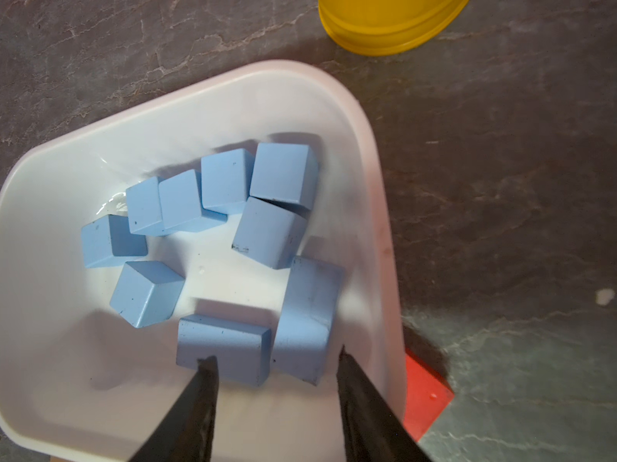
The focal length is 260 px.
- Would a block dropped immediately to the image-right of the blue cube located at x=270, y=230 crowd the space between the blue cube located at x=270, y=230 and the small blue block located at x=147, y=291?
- No.
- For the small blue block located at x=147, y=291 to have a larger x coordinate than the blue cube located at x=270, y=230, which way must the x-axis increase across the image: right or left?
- Left.
